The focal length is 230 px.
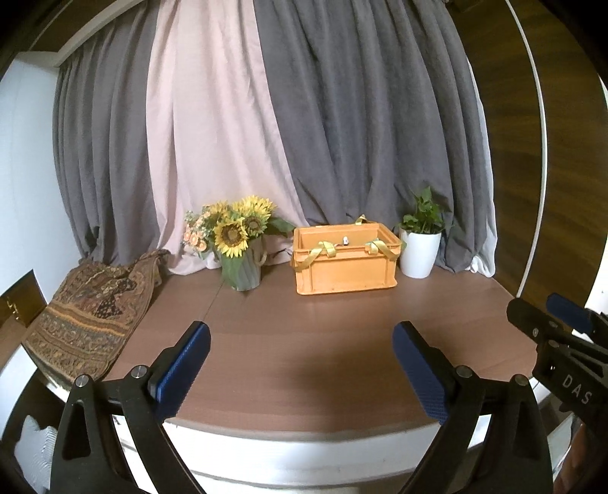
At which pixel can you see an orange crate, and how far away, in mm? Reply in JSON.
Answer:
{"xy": [344, 267], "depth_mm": 604}

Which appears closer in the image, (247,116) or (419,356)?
(419,356)

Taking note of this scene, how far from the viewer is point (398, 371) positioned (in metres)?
0.381

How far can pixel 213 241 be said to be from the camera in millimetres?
537

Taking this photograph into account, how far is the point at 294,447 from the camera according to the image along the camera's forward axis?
31.1 cm

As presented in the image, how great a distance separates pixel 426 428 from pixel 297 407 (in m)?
0.249

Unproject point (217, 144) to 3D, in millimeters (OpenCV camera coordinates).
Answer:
(-260, -349, 622)

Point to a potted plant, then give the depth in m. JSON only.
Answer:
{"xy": [419, 243], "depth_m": 0.605}

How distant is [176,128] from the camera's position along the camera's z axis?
0.583 m

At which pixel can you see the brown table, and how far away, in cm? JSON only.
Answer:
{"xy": [304, 341], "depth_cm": 48.3}

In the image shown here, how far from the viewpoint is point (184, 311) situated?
0.594 metres

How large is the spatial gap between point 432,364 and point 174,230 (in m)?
0.876

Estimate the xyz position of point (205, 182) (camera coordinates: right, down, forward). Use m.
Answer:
(-0.301, -0.235, 0.661)

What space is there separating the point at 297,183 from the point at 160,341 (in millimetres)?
639

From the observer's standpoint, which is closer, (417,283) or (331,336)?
(331,336)

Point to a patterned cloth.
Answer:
(87,315)

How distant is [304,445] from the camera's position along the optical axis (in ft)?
1.005

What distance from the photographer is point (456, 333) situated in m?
0.433

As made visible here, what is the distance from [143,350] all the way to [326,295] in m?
0.512

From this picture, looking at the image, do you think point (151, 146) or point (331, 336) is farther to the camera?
point (151, 146)

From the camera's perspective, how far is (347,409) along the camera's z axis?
329mm
